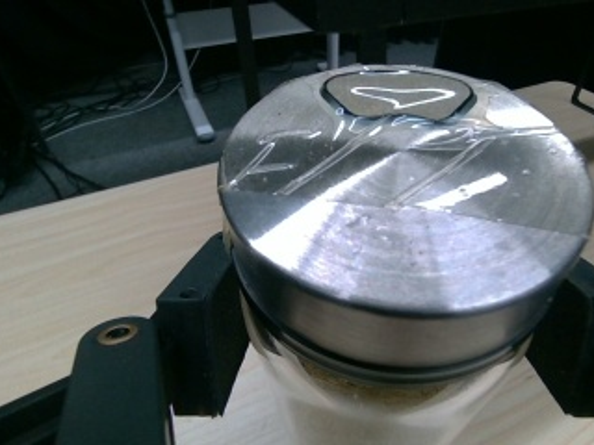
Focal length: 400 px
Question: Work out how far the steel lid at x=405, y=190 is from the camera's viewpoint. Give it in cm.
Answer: Depth: 6.5 cm.

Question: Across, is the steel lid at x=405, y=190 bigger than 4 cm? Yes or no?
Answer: Yes

